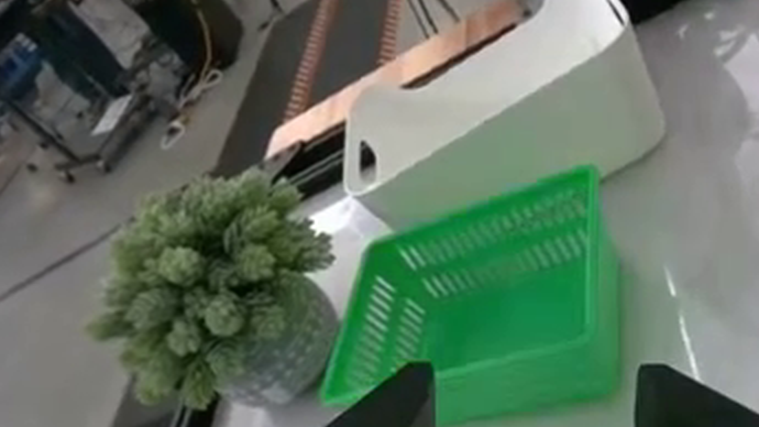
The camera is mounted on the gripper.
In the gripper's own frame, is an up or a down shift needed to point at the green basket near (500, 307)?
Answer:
Down.
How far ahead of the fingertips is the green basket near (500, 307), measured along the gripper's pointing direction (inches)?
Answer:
11.4 inches.
